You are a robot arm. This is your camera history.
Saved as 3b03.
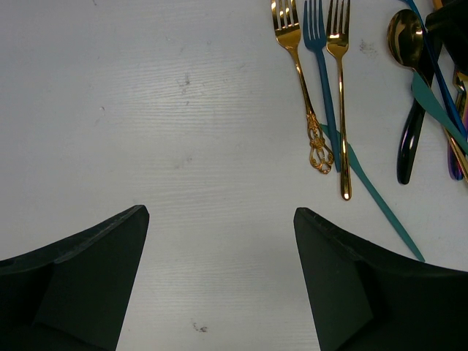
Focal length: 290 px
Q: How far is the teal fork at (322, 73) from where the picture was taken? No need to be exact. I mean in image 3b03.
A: Around 30 cm
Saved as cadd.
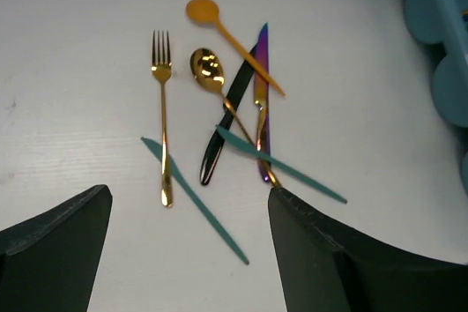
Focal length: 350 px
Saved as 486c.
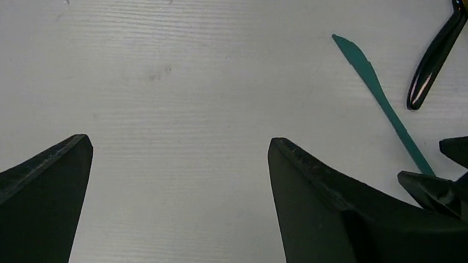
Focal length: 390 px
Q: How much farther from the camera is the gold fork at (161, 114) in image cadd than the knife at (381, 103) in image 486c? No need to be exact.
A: 8 cm
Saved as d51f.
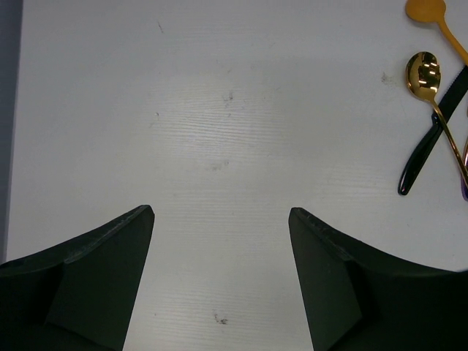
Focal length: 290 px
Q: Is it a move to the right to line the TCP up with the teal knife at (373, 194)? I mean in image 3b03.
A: Yes
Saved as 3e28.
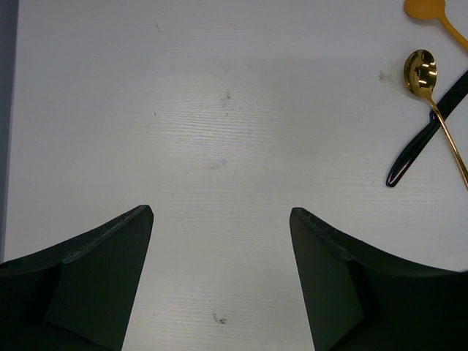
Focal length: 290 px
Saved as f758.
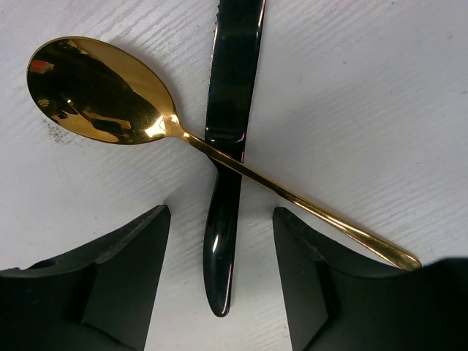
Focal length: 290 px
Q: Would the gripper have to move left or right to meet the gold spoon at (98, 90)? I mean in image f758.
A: Left
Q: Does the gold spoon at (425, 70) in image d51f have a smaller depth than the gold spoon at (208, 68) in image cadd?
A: Yes
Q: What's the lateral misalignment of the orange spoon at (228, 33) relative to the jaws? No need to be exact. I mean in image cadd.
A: 4 cm to the right
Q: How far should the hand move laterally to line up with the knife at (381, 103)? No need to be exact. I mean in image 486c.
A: 17 cm to the right
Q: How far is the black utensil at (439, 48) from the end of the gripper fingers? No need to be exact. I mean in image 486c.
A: Around 29 cm
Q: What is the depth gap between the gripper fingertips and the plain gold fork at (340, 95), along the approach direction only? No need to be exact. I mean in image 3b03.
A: Around 18 cm
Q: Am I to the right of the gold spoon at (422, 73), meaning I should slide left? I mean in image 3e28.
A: No
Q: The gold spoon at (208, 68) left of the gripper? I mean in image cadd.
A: No
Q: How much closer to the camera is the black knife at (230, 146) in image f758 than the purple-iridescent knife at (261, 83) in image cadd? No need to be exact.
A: 31 cm
